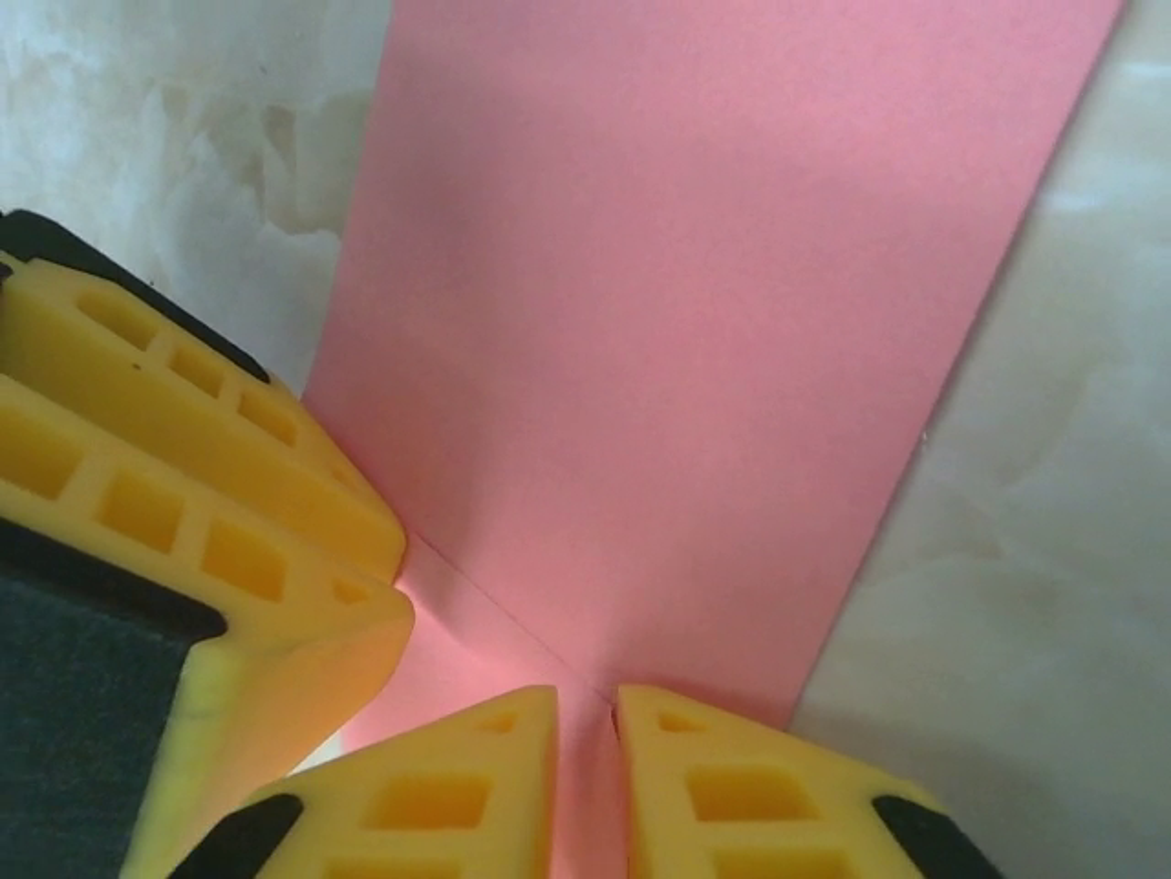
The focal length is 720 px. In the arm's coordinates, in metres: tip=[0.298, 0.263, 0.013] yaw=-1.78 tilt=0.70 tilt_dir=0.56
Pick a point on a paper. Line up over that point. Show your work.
Paper: at (714, 312)
Going straight down, the gripper lands at: (606, 710)
Offset right in the image: about 0.017 m
Offset up in the image: about 0.052 m
Image right, in the arm's axes = (cos(yaw), sin(yaw)) = (cos(-1.78), sin(-1.78)) = (-0.208, -0.978)
Image up, in the arm's axes = (-sin(yaw), cos(yaw)) = (0.978, -0.208)
Move = offset right * image right + offset up * image up = 0.017 * (-0.208, -0.978) + 0.052 * (0.978, -0.208) = (0.047, -0.027) m
New position = tip + move = (0.298, 0.263) + (0.047, -0.027) = (0.345, 0.236) m
Distance to move = sqrt(0.047^2 + (-0.027)^2) = 0.054 m
Already lined up (within 0.02 m)? 0.054 >= 0.02, so no
